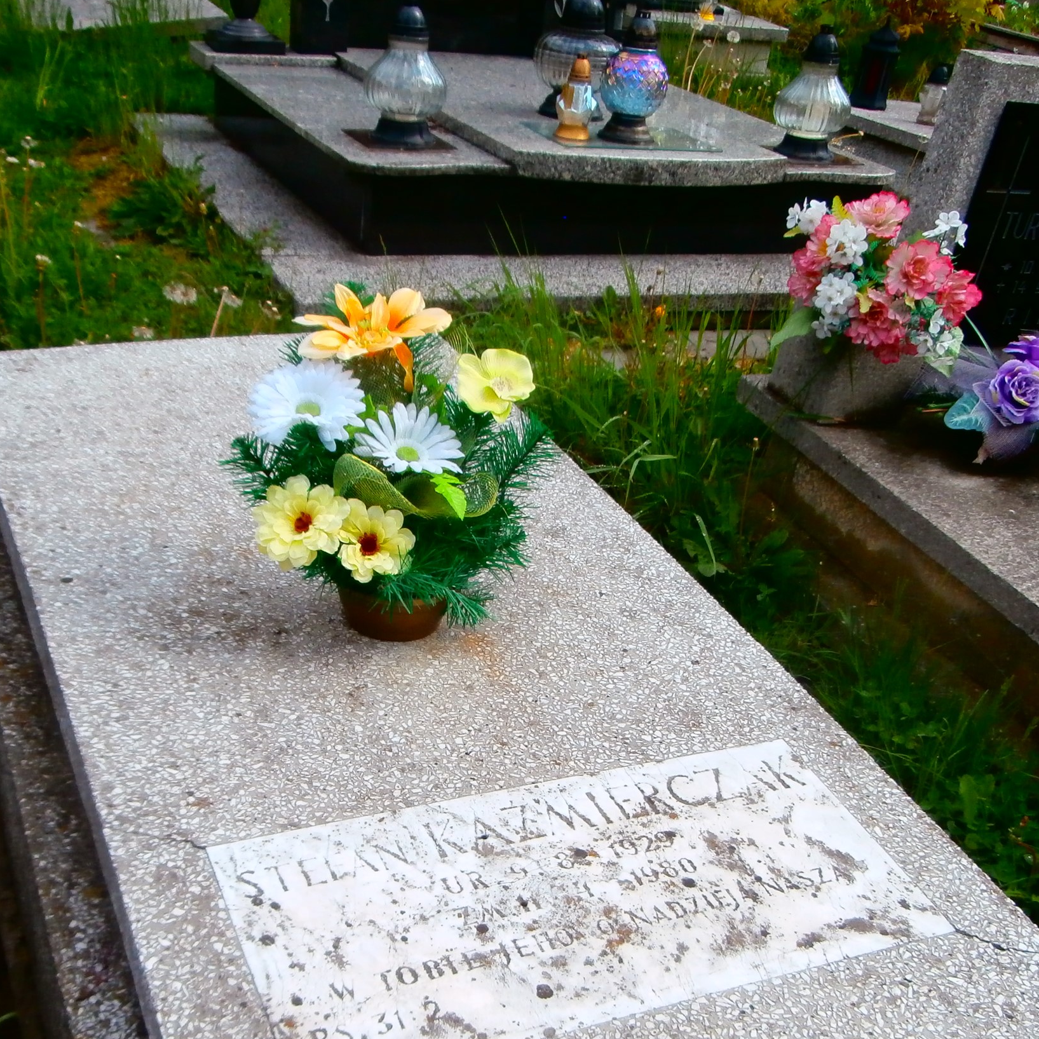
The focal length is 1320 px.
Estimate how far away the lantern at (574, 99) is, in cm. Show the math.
Edge pixels: (582, 54), (574, 144)
Real size ≈ 23.1 cm
Apparent size = √((582 - 574)² + (144 - 54)²) = 90 px
Distance = focal length × real size / apparent size = 1320 × 23.1 / 90 = 338.8 cm
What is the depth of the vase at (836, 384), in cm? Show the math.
Edge pixels: (773, 366), (904, 399)
Real size ≈ 24.1 cm
Apparent size = √((904 - 773)² + (399 - 366)²) = 135 px
Distance = focal length × real size / apparent size = 1320 × 24.1 / 135 = 235.6 cm
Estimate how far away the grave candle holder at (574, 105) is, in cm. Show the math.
Edge pixels: (583, 54), (574, 144)
Real size ≈ 23.1 cm
Apparent size = √((583 - 574)² + (144 - 54)²) = 90 px
Distance = focal length × real size / apparent size = 1320 × 23.1 / 90 = 338.8 cm
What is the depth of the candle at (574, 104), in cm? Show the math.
Edge pixels: (583, 54), (574, 144)
Real size ≈ 23.0 cm
Apparent size = √((583 - 574)² + (144 - 54)²) = 90 px
Distance = focal length × real size / apparent size = 1320 × 23.0 / 90 = 337.3 cm
